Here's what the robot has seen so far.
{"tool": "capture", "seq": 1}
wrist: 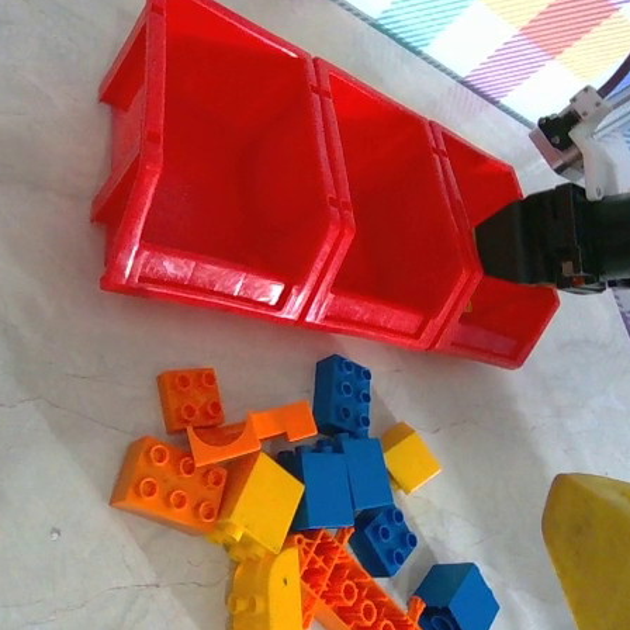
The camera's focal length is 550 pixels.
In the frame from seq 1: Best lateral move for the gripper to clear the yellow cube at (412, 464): left.
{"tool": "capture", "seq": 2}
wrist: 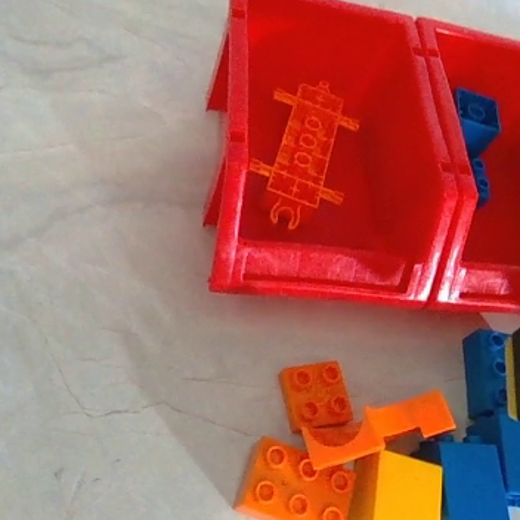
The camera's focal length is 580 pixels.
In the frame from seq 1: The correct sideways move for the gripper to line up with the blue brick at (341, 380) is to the right.
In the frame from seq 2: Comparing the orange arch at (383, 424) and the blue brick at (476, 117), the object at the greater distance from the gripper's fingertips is the blue brick.
